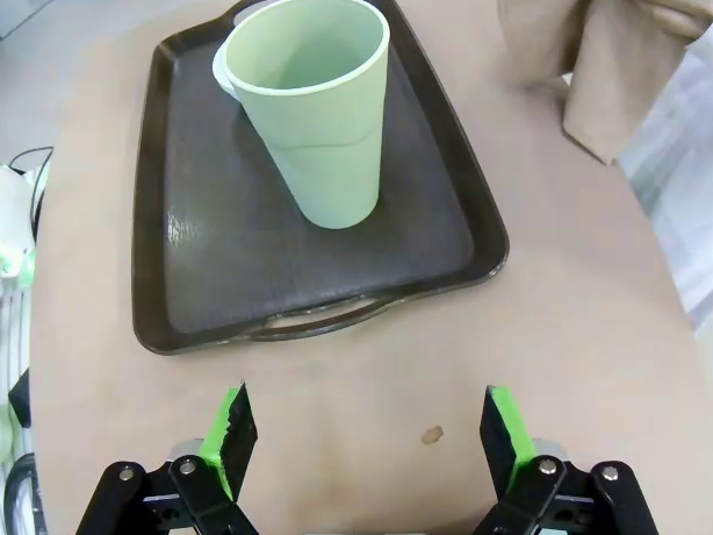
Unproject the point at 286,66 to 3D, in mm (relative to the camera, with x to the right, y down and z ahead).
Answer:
(-44, -124, 239)

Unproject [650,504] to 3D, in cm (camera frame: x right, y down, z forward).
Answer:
(22.0, 17.6, 22.3)

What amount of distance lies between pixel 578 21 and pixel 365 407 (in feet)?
1.133

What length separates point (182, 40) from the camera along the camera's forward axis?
42.5cm

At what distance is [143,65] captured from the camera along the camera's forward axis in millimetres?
450

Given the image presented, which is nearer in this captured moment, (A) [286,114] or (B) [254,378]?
(A) [286,114]

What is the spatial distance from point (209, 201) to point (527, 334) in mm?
280

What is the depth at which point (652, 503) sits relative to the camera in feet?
0.732

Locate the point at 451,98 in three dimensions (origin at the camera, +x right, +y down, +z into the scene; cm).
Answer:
(8.9, -16.0, 37.0)

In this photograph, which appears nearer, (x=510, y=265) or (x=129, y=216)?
(x=510, y=265)

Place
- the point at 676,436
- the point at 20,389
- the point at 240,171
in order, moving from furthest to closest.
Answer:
the point at 20,389
the point at 240,171
the point at 676,436

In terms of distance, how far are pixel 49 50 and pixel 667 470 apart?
3.402m

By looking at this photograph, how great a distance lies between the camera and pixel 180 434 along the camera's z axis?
0.282 meters

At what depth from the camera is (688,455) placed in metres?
0.231

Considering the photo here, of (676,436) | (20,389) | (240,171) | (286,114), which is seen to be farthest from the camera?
(20,389)

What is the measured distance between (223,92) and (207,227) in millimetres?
158

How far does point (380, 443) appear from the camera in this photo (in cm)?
26.9

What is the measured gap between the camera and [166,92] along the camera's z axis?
40.7cm

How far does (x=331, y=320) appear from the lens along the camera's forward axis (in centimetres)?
28.3

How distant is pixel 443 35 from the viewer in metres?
0.408

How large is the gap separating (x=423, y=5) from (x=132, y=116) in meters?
0.363

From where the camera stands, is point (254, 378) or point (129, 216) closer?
point (254, 378)

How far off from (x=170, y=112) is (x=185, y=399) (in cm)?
29.2
